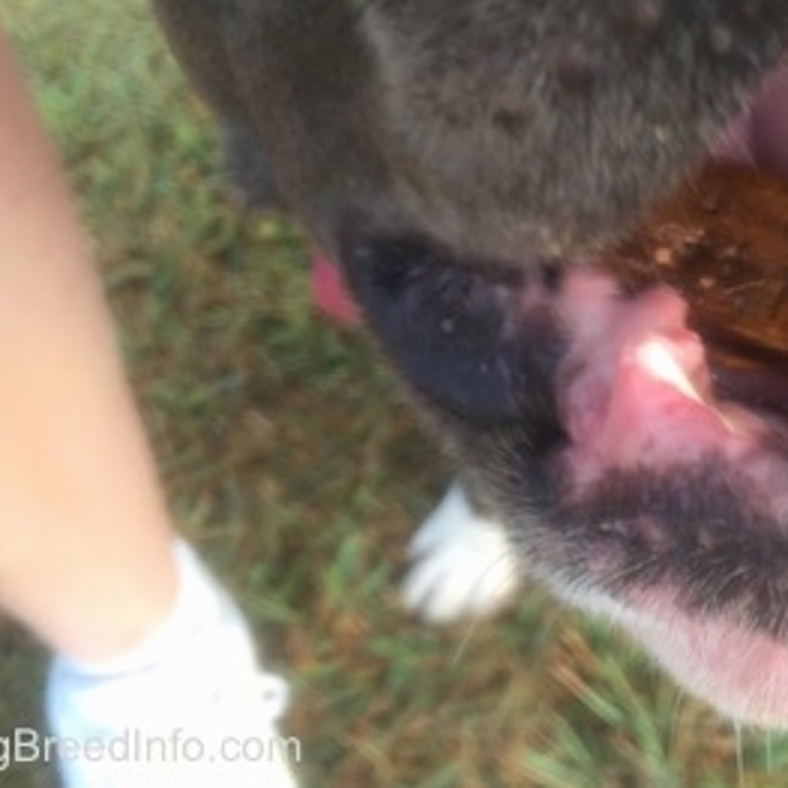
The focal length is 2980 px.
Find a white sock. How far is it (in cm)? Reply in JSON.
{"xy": [172, 630], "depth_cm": 152.8}
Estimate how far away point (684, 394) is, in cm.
113.9
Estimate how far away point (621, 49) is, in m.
0.989
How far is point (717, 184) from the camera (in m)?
1.207
